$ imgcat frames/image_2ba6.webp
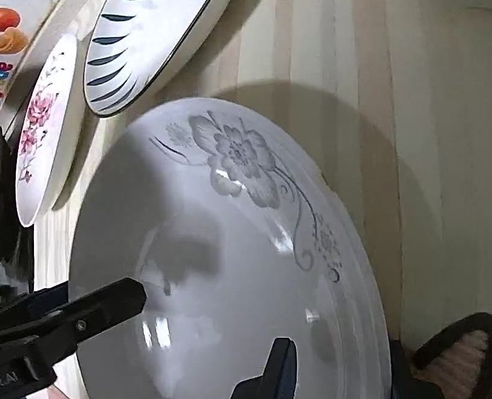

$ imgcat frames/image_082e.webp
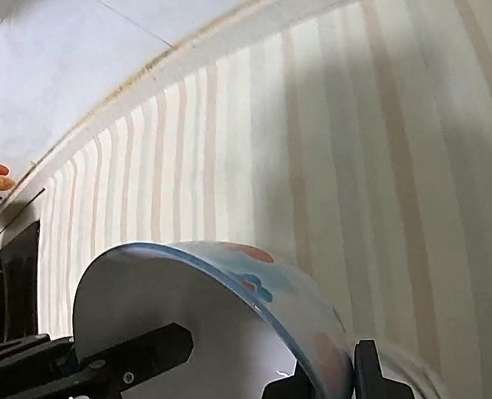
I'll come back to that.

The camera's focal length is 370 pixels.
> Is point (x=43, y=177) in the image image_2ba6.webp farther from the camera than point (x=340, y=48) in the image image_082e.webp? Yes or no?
yes
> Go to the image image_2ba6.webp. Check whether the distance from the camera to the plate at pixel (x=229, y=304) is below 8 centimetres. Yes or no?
no
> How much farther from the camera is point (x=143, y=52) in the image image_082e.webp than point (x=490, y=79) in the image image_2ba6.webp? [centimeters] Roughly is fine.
29
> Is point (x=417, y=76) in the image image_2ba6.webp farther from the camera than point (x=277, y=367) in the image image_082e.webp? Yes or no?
no
